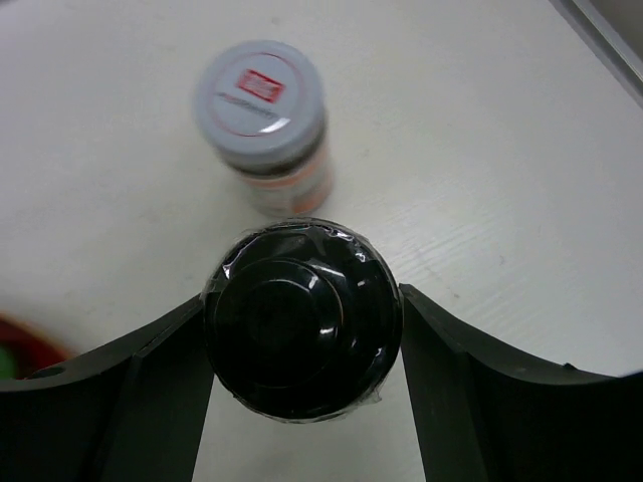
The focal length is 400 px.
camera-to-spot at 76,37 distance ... 30.7 cm.
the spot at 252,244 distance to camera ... 12.1 cm.
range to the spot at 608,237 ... 24.3 cm.
